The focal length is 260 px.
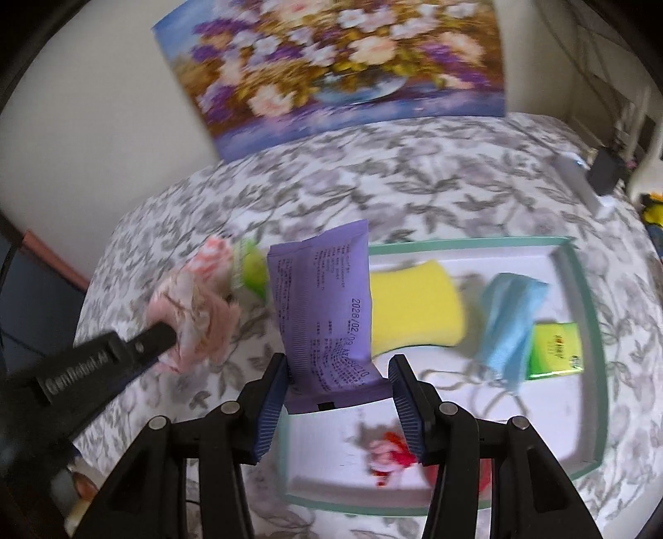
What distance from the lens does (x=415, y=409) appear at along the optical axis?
7.5 centimetres

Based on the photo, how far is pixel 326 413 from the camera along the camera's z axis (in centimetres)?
20.5

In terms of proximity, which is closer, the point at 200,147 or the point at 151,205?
the point at 200,147

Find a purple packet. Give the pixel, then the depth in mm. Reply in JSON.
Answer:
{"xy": [327, 314], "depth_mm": 115}

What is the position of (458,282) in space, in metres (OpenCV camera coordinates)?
(0.118, -0.010, 0.224)

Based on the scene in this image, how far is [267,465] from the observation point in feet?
0.643

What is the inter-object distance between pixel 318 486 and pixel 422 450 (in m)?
0.172

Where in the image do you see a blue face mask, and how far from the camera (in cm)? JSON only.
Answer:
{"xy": [510, 311], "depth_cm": 15.4}

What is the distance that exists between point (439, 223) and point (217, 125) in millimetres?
454

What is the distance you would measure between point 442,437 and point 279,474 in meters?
0.172

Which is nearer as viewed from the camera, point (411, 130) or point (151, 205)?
point (411, 130)

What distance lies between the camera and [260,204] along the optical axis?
1.161 ft

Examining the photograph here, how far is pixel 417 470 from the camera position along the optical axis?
16.3 cm

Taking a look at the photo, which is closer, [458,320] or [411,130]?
[458,320]

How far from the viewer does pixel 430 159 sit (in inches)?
12.08

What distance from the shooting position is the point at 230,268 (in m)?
0.262

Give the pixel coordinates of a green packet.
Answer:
(555, 345)

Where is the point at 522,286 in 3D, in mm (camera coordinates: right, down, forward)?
(140, -4, 153)

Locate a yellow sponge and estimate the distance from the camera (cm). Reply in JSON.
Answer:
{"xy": [414, 307], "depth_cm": 18.8}

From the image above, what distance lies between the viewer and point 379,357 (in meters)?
0.214

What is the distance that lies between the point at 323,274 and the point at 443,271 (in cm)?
12.8
